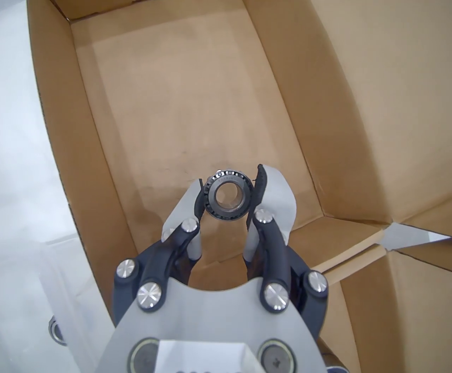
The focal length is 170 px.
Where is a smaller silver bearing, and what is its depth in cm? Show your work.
Position in the image: (239, 209)
Edge pixels: (222, 220), (232, 169)
Size in the image = sqrt((232 - 222)^2 + (220 - 169)^2) = 52 px
Physical size ≈ 3.6 cm
Distance = focal length * physical size / size in the image = 170 * 3.6 / 52 = 11.8 cm
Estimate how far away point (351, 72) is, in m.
0.122
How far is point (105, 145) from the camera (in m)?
0.164
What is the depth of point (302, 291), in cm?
6.3
